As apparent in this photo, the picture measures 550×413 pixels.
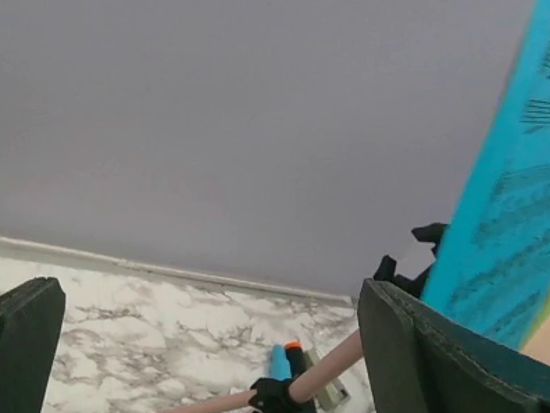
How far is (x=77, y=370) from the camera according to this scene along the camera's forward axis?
0.677m

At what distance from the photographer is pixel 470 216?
0.538 feet

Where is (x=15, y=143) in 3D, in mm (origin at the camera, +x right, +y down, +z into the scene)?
(-325, -79, 661)

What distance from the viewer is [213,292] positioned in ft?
3.080

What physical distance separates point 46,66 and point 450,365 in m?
0.614

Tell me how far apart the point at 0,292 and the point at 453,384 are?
72.0cm

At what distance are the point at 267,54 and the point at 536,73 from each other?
54.7cm

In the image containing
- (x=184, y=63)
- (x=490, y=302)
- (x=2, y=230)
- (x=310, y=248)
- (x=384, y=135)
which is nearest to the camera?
(x=490, y=302)

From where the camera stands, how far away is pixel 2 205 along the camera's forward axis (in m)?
0.721

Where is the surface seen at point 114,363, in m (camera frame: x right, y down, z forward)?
(-0.218, 0.213, 0.717)

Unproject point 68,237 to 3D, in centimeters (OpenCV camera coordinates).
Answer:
(-31.3, 4.6, 80.2)

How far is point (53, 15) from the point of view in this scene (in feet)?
1.842

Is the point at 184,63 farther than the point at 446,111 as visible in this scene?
No

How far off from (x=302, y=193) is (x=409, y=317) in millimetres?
784

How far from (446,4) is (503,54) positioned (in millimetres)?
154

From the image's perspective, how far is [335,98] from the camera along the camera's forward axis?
76.6 cm

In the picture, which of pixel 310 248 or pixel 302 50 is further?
pixel 310 248

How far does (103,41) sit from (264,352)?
1.827 feet

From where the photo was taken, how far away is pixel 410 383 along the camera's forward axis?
0.108 meters

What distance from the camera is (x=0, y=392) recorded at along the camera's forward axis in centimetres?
10.4

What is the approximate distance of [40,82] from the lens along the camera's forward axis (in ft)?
2.010

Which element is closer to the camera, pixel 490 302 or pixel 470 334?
pixel 470 334

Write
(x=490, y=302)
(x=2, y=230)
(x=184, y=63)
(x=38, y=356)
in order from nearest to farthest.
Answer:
1. (x=38, y=356)
2. (x=490, y=302)
3. (x=184, y=63)
4. (x=2, y=230)
